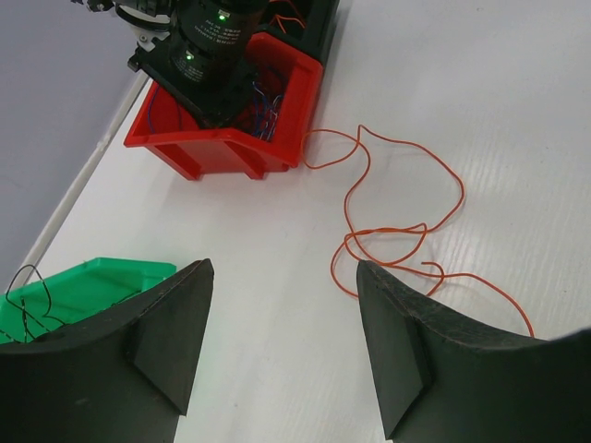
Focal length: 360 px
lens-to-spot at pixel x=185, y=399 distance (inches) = 4.6
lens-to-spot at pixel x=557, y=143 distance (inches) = 10.4
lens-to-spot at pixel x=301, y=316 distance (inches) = 11.7
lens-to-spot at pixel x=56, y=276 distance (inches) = 13.1
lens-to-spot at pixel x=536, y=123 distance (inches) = 10.9
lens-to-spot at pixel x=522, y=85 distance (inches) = 11.5
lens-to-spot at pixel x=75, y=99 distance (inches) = 20.7
